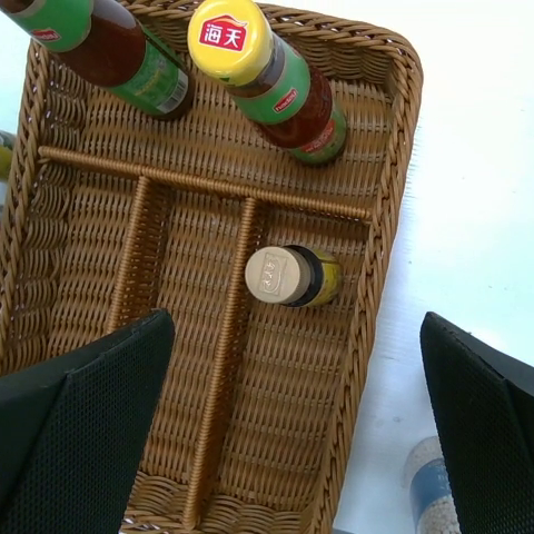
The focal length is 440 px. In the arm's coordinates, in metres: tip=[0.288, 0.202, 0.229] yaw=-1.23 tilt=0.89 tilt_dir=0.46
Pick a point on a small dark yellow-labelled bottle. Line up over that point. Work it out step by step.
Small dark yellow-labelled bottle: pixel (293, 275)
Spot straight below the gripper: (340, 293)
Gap right in the picture ~ -0.013 m
Gap up in the picture ~ 0.015 m
Picture right, in the arm's axes = (cos(yaw), sin(yaw)) = (cos(-1.23), sin(-1.23)) = (0.334, -0.942)
Picture up, in the arm's axes = (-sin(yaw), cos(yaw)) = (0.942, 0.334)
Move = gap right * picture right + gap up * picture up = -0.013 * (0.334, -0.942) + 0.015 * (0.942, 0.334) = (0.010, 0.017) m
Target = tip + move = (0.288, 0.202) + (0.010, 0.017) = (0.298, 0.219) m
Distance to move = sqrt(0.010**2 + 0.017**2) = 0.01972 m
Lined up before the move (within 0.02 m)? 0.01972 < 0.02, so yes
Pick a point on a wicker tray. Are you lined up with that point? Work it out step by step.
Wicker tray: pixel (139, 214)
Spot straight below the gripper: (340, 293)
Gap right in the picture ~ -0.148 m
Gap up in the picture ~ 0.058 m
Picture right, in the arm's axes = (cos(yaw), sin(yaw)) = (cos(-1.23), sin(-1.23)) = (0.334, -0.942)
Picture up, in the arm's axes = (-sin(yaw), cos(yaw)) = (0.942, 0.334)
Move = gap right * picture right + gap up * picture up = -0.148 * (0.334, -0.942) + 0.058 * (0.942, 0.334) = (0.005, 0.159) m
Target = tip + move = (0.288, 0.202) + (0.005, 0.159) = (0.293, 0.361) m
Distance to move = sqrt(0.005**2 + 0.159**2) = 0.159 m
Lined up (within 0.02 m)? 0.159 >= 0.02, so no
